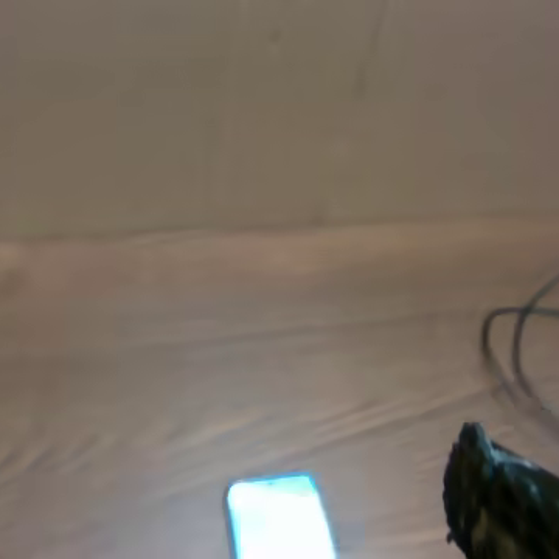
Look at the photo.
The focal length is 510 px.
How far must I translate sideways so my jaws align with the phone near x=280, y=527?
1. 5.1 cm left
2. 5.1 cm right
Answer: 2.
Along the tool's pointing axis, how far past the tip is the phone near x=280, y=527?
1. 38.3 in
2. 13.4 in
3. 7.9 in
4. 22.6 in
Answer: 3.
